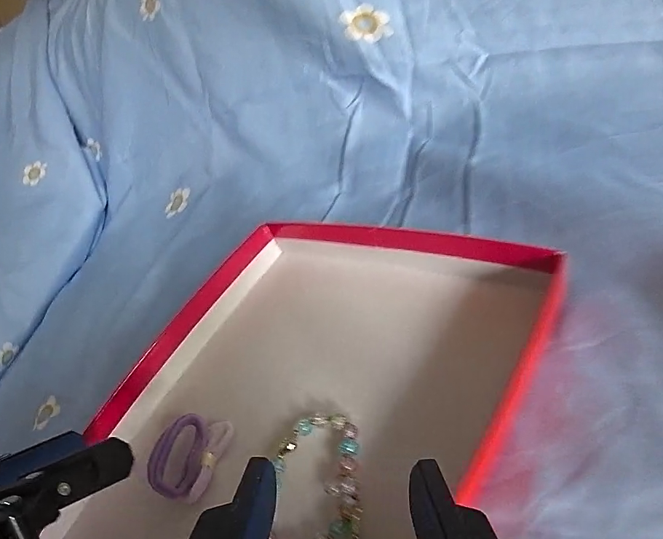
1. From this vantage point, how far off is point 19,238? Round it. Answer in a sentence.
The distance from the camera to point 19,238 comes out to 61 centimetres.
2. Has point 88,240 got more than 27 centimetres of space between it and the camera?
yes
3. Straight-line distance, point 152,220 to point 88,240? Round it. Tell me briefly.
Going straight from point 152,220 to point 88,240 covers 18 centimetres.
4. 15 centimetres: is point 601,57 farther than that from the camera?
yes
